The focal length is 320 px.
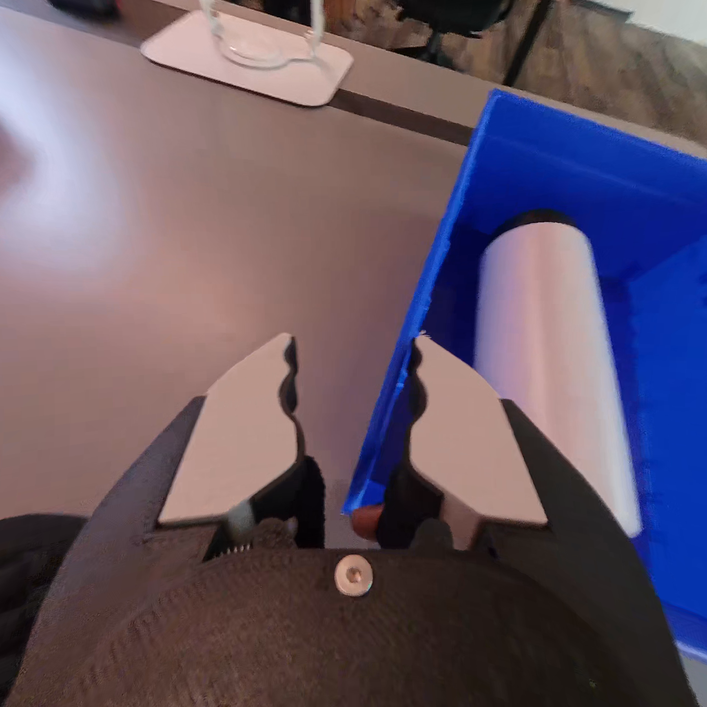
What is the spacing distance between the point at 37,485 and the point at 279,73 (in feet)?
1.575

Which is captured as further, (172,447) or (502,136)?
(502,136)

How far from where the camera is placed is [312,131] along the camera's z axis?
0.355 m

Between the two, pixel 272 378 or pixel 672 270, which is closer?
pixel 272 378

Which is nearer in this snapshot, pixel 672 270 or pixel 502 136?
pixel 502 136

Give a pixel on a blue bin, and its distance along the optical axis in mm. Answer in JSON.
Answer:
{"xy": [445, 286], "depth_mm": 273}

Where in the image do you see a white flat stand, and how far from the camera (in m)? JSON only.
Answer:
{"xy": [254, 62], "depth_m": 0.390}

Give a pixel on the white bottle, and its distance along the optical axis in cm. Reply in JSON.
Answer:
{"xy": [547, 348], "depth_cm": 17.4}

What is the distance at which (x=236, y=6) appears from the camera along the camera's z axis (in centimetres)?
47.5

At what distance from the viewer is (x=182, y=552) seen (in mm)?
56

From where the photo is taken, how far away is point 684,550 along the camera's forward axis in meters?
0.181

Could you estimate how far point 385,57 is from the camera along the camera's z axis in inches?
18.24

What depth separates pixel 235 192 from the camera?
293mm

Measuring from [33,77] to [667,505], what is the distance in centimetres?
66.4

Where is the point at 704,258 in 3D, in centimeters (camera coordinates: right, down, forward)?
(27.3, -7.4, 24.7)

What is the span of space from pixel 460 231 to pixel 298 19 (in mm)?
2059

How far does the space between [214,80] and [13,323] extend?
0.349 m

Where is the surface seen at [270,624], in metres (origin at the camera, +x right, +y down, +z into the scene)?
(-0.012, 0.038, 0.044)

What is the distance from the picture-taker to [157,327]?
0.721 feet

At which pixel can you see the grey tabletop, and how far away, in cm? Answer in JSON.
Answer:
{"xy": [181, 225], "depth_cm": 26.6}

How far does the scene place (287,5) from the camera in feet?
5.146
